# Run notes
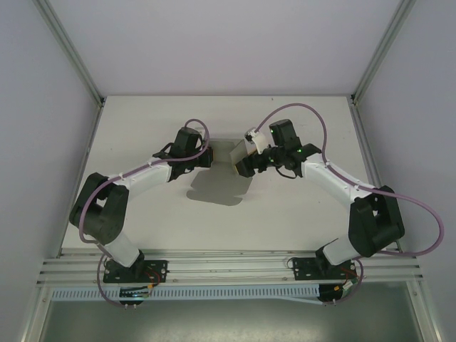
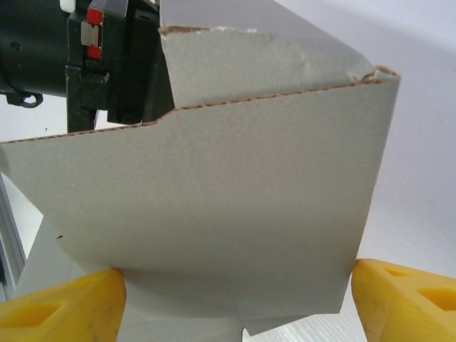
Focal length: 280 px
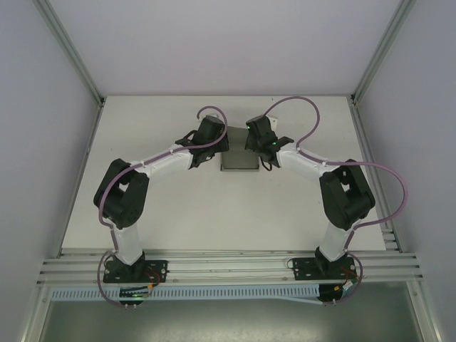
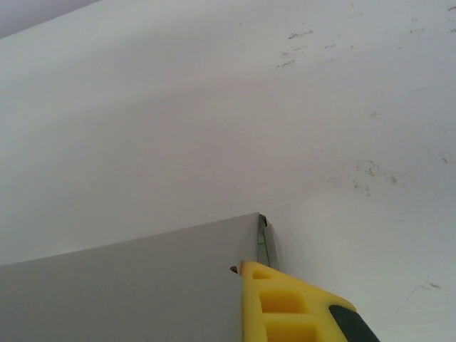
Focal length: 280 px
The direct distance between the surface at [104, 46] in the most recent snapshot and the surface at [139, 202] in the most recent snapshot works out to 18 cm.
